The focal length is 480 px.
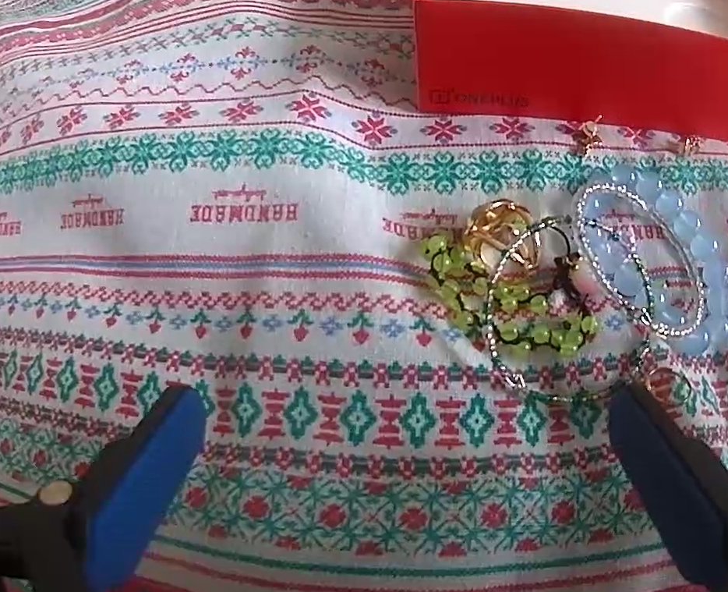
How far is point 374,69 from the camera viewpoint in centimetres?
19.7

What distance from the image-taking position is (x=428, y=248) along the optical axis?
0.16 meters

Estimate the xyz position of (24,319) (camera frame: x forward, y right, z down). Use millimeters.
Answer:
(163, -142, 13)

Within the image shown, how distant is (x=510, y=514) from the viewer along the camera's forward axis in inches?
4.83

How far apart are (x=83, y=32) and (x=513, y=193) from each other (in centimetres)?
27.5

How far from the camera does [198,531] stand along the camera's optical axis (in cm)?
12.7

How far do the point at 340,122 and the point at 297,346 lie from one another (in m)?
0.09

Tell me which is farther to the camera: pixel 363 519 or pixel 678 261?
pixel 678 261

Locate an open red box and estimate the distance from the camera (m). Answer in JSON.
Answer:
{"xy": [610, 68], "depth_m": 0.147}

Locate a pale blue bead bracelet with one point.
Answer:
(689, 262)

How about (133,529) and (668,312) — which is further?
(668,312)

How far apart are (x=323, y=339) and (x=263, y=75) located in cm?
12.1

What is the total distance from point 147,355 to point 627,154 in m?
0.20

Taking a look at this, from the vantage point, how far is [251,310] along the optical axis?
0.15 m

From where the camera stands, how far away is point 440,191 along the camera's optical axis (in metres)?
0.17

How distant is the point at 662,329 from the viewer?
140mm

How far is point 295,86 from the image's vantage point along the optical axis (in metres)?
0.18

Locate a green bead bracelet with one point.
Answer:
(501, 300)

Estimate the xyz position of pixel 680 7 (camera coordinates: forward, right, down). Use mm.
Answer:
(156, 145, -132)
